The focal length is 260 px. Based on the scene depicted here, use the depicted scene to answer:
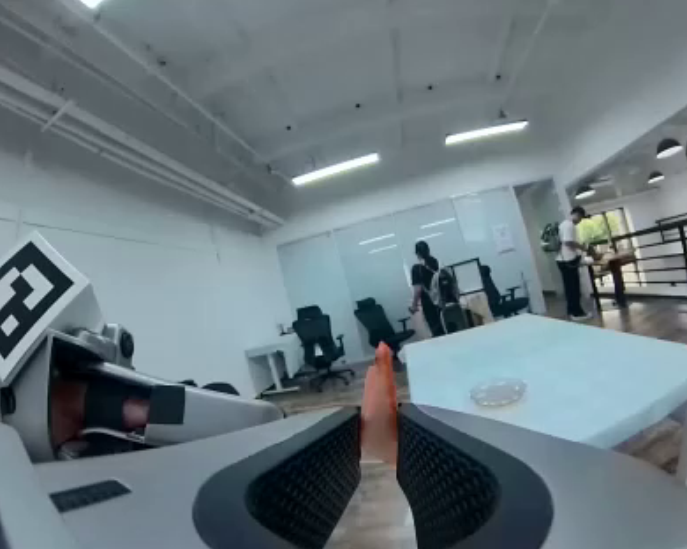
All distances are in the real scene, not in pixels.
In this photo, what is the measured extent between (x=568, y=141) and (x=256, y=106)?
4846 millimetres

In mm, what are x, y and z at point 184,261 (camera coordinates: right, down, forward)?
(-1829, -147, 2903)

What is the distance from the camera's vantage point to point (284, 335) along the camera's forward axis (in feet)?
14.116

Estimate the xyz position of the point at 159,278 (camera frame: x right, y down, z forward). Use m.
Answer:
(-1.899, 0.046, 2.543)

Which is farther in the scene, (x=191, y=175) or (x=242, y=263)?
(x=242, y=263)

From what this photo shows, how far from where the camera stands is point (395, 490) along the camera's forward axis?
47.03 inches

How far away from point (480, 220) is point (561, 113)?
7.795ft

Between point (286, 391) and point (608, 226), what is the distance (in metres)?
6.508

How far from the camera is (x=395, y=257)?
4.319 m

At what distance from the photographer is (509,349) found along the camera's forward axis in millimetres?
916

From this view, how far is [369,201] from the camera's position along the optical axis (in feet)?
14.649

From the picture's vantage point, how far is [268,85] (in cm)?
276.1

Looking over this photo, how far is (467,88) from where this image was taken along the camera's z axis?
316.4cm

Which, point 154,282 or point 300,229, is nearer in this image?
point 154,282

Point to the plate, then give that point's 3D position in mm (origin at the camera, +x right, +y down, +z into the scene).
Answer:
[495,391], at (409, 328, 622)

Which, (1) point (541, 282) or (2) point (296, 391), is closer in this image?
(2) point (296, 391)

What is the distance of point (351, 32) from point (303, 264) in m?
3.437

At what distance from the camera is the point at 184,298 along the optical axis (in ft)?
9.157
